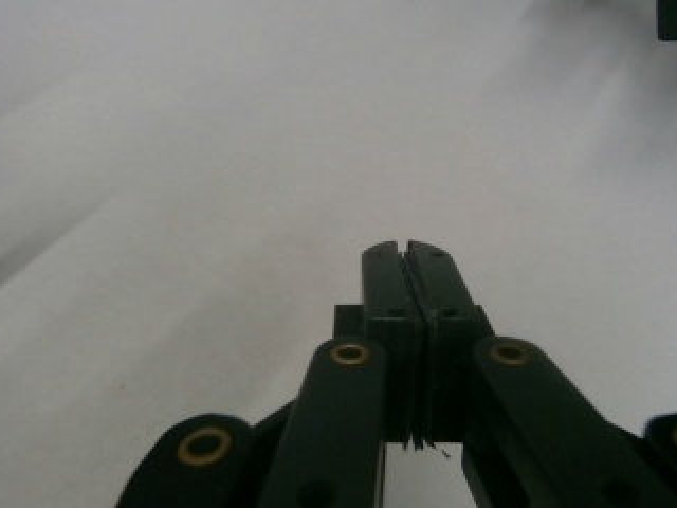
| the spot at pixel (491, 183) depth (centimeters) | 18.8 |
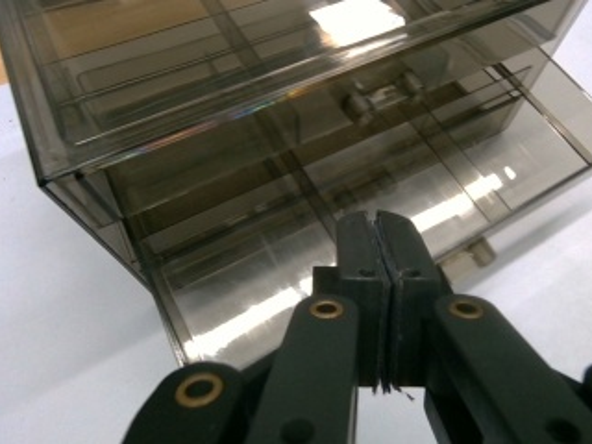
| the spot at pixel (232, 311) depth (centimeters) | 20.3 |
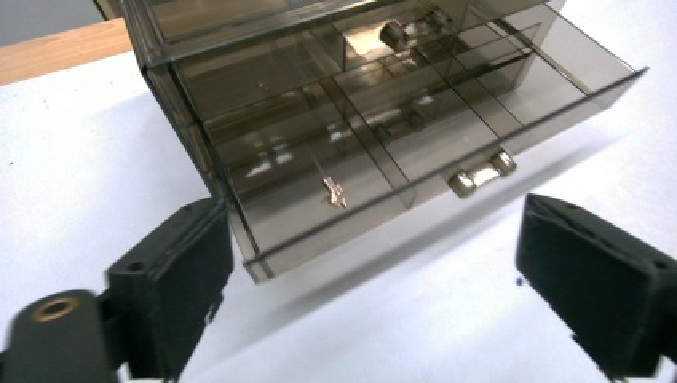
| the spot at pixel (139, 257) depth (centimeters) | 6.5 |
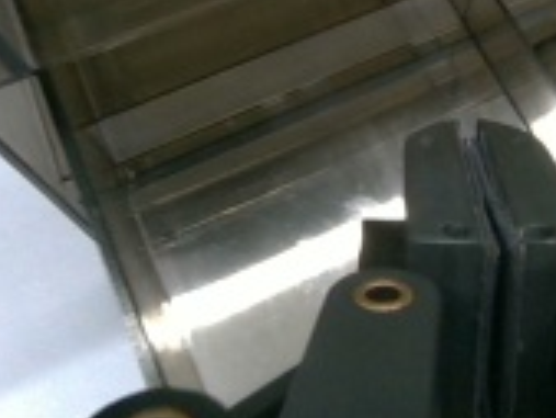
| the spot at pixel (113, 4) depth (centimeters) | 9.6 |
